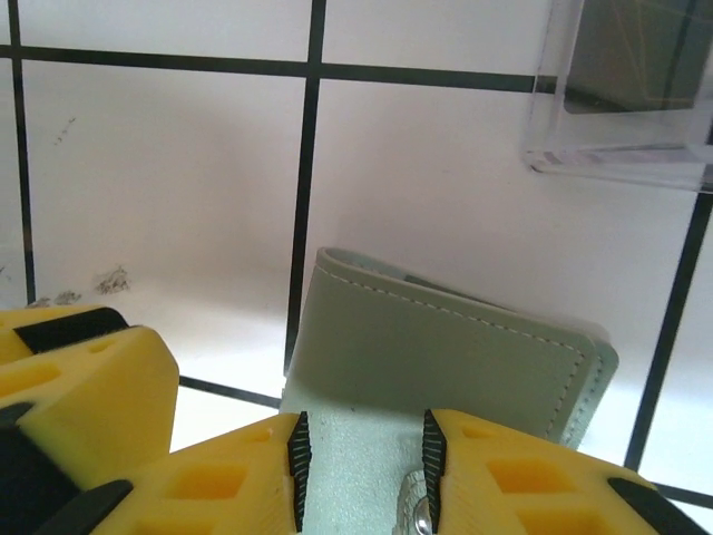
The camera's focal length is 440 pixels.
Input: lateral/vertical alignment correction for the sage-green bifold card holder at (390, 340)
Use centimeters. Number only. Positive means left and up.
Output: [-0.7, +0.7]
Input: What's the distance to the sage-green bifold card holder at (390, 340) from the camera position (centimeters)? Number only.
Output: 11.2
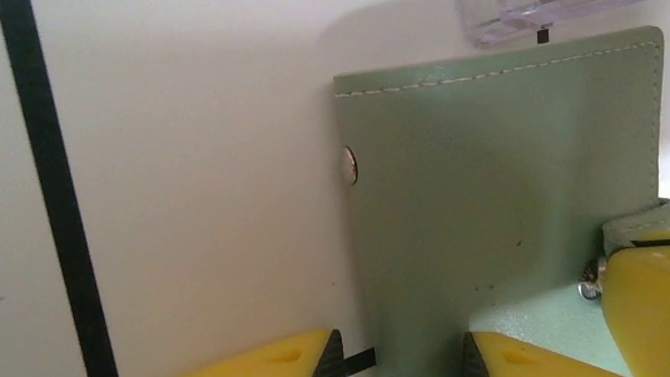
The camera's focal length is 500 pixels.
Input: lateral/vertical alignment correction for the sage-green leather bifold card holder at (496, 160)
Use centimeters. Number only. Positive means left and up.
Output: [-1.7, +3.4]
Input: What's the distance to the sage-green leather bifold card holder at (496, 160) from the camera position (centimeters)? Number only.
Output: 9.0
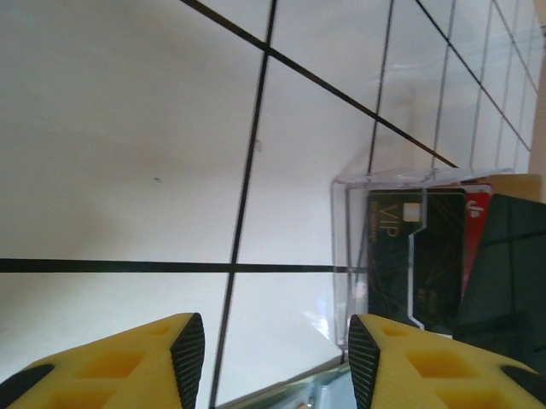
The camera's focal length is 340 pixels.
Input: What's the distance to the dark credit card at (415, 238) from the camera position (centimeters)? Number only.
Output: 19.8
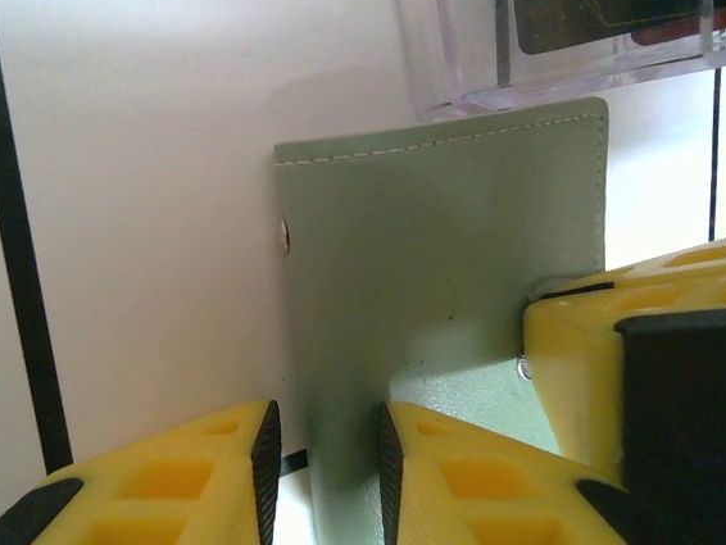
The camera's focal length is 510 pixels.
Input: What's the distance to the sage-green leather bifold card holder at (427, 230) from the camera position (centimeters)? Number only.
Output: 9.0
